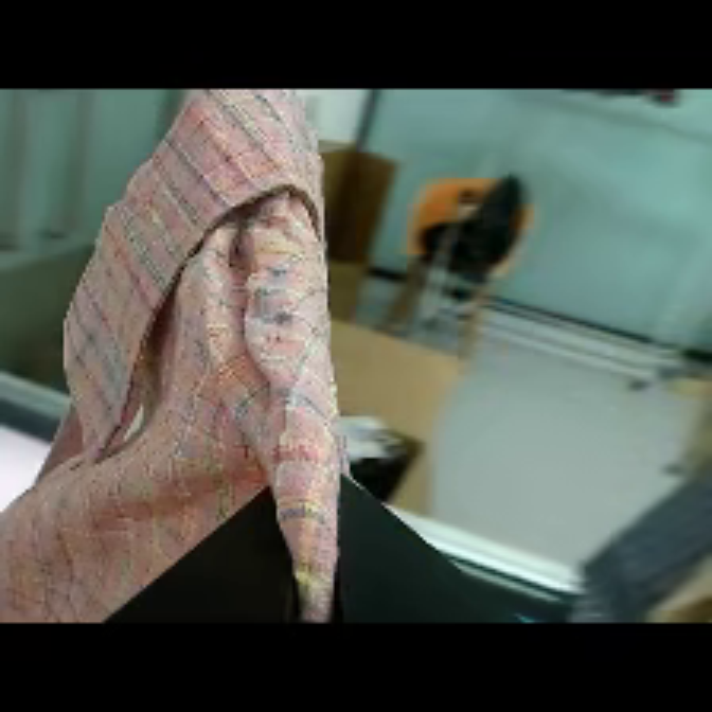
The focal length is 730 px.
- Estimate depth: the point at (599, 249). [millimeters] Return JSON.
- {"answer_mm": 2455}
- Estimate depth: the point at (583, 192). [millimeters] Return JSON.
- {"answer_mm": 2389}
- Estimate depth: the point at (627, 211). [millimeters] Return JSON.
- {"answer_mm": 2395}
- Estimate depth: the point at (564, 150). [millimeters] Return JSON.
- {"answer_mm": 2349}
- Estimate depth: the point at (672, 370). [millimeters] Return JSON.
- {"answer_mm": 2557}
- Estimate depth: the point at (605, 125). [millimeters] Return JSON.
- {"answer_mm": 2311}
